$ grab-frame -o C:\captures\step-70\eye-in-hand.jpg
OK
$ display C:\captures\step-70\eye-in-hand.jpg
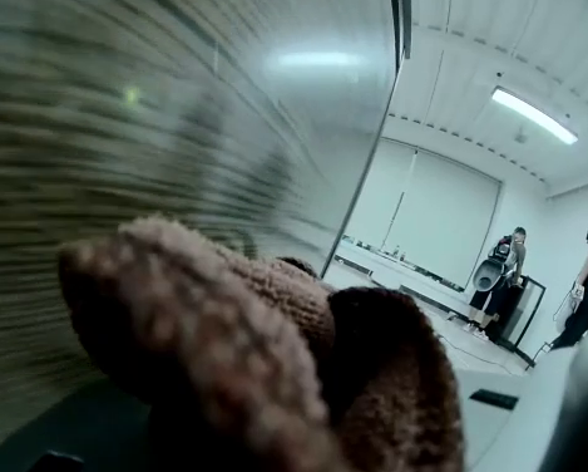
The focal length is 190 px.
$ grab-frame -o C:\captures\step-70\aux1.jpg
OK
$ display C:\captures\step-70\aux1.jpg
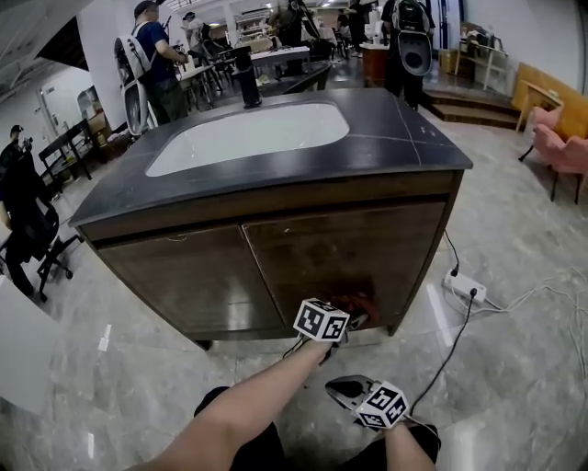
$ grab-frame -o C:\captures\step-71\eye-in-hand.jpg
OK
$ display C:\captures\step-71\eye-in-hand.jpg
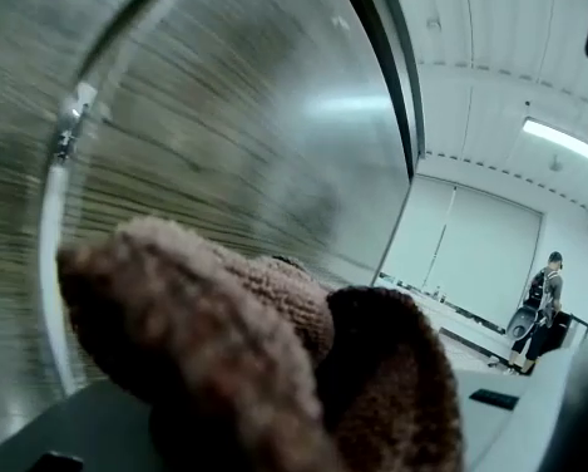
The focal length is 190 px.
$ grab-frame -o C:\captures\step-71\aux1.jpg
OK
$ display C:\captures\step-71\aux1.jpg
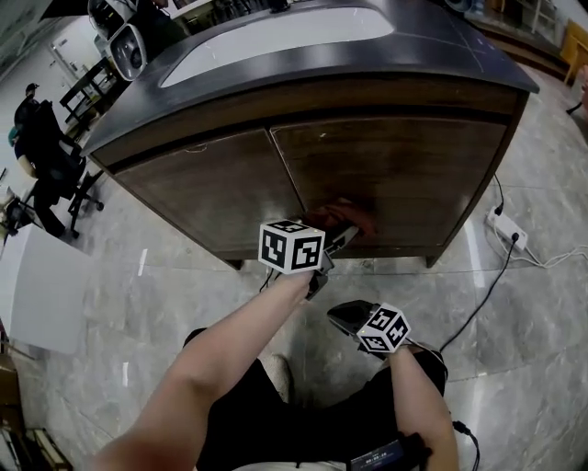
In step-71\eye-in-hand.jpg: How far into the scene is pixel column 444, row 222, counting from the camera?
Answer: 2.97m
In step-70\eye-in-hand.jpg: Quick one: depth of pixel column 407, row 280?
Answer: 2.99m
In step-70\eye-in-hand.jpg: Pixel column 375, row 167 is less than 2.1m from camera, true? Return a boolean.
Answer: false
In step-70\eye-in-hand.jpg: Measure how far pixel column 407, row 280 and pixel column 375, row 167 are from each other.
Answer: 2.16m
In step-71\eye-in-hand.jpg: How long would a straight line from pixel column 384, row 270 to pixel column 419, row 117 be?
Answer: 3.62m
